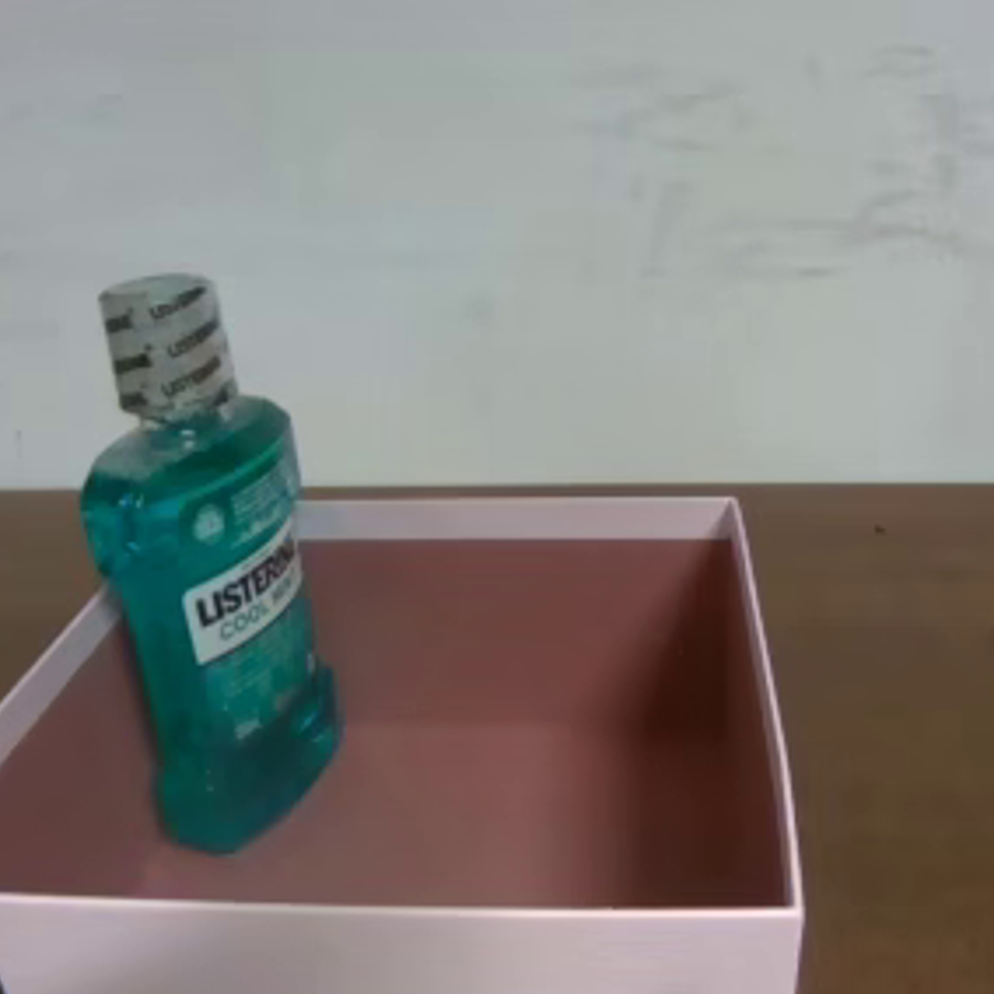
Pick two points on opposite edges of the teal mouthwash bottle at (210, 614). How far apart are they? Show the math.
True size ≈ 17.6 cm
Edge pixels: (154, 277), (248, 840)
Size in the image = √((248 - 154)² + (840 - 277)²) = 571 px
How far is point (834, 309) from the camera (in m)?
0.586
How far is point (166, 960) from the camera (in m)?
0.225
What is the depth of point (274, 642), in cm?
35.9
